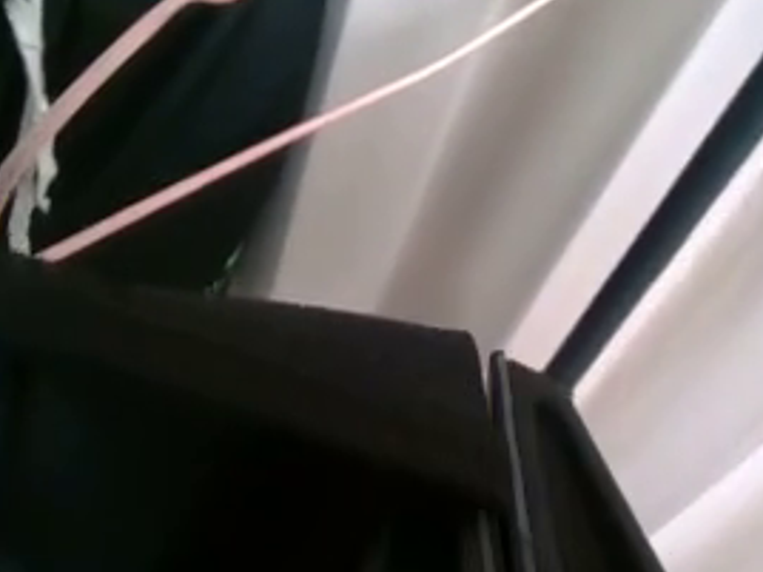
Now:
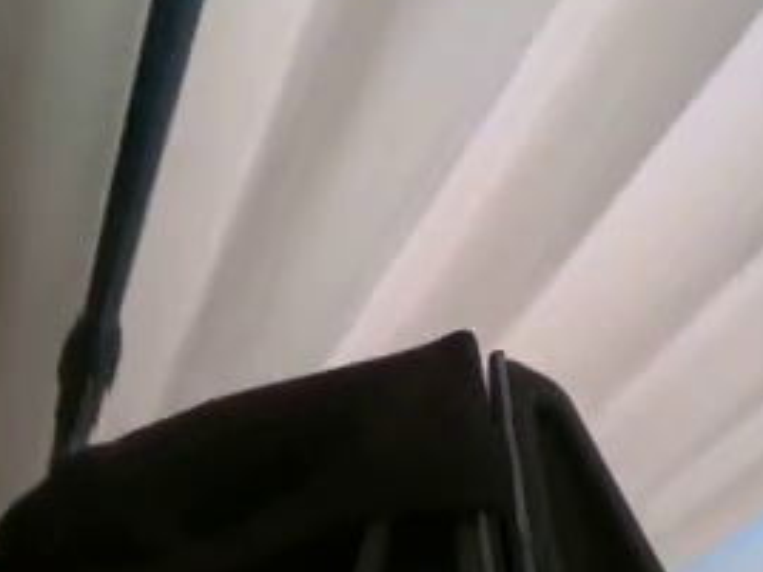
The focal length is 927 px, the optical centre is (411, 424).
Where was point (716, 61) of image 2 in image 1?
out of view
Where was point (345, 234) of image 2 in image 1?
[759, 374]
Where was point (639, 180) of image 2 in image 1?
out of view
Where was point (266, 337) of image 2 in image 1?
[635, 465]
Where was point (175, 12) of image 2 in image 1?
out of view
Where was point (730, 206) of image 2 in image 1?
out of view
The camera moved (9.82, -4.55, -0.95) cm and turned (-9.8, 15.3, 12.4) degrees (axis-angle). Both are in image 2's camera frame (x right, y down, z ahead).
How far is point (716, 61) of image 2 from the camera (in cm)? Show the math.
In image 1: out of view, so can't triangulate
Depth by eye ≈ 66.9 cm
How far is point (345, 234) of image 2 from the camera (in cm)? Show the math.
In image 1: (759, 374)
Lens distortion: small
Without the rotation = (759, 374) rotated by (9.8, -15.3, -12.4) degrees = (469, 174)
Parallax in x = 469 - 345 = 124 px
Pixels from centre = 469 - 411 = 58 px
Depth = (focal length * move right - pixels from centre * move ahead) / parallax = (927 * 9.82 - 58 * (-0.95)) / 124 = (9103.14 - (-55.1)) / 124 = 9158.24 / 124 = 73.9 cm
